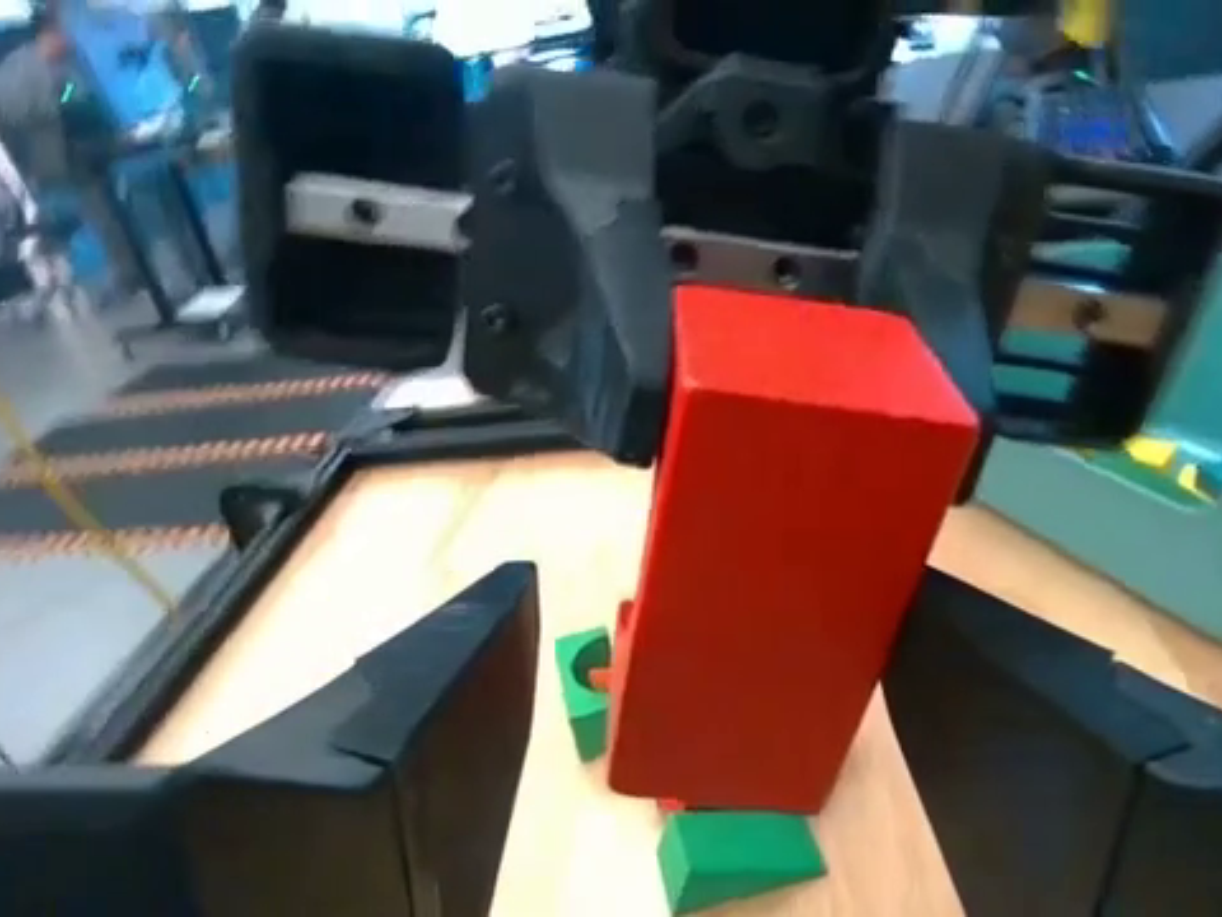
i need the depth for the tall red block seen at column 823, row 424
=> Maybe 82 mm.
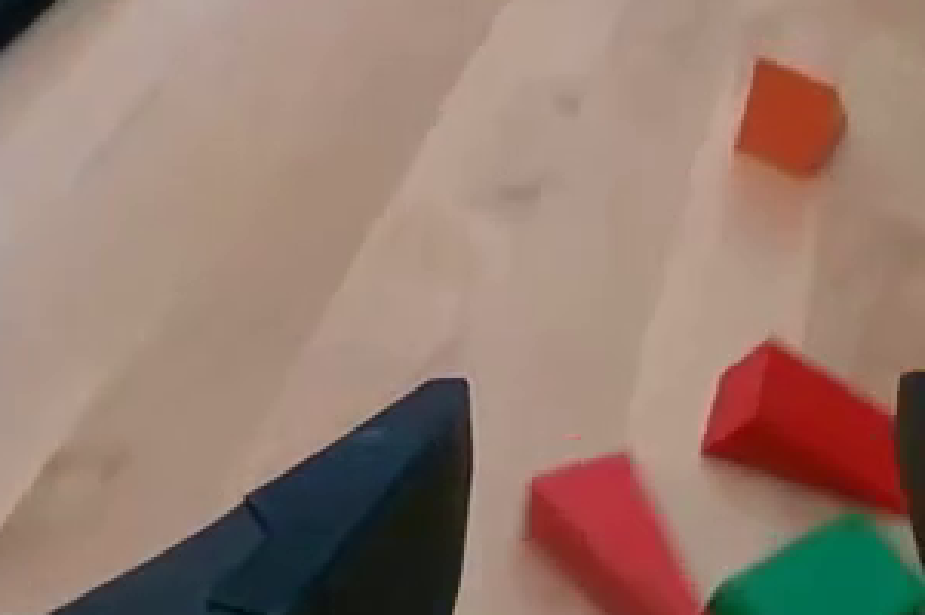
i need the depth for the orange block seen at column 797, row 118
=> Maybe 343 mm.
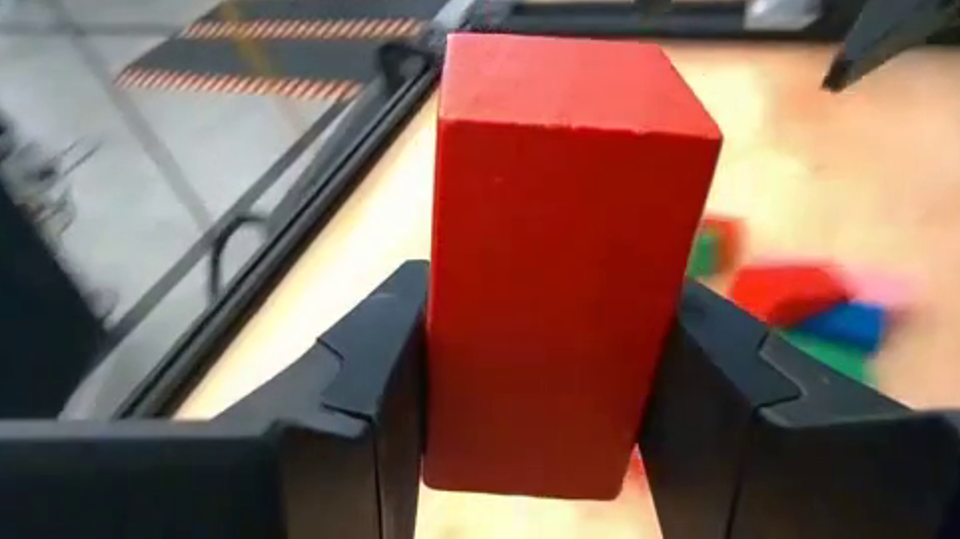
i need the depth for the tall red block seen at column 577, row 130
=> Maybe 66 mm.
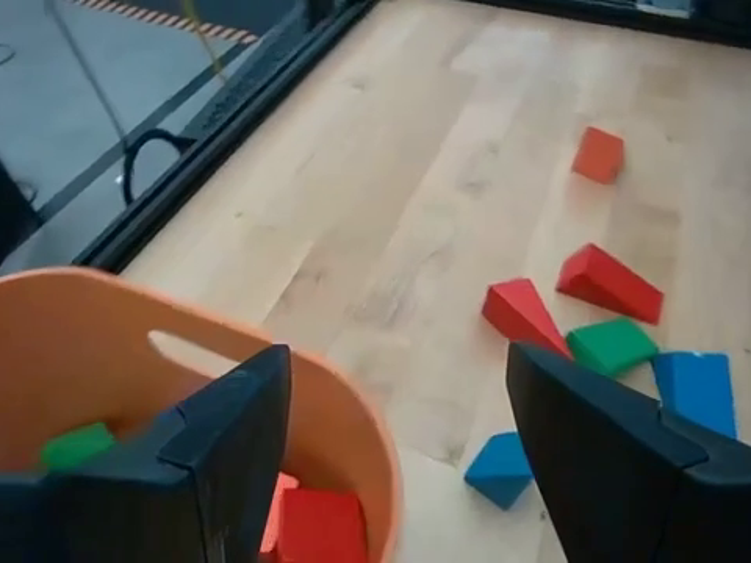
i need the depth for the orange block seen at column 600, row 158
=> Maybe 388 mm.
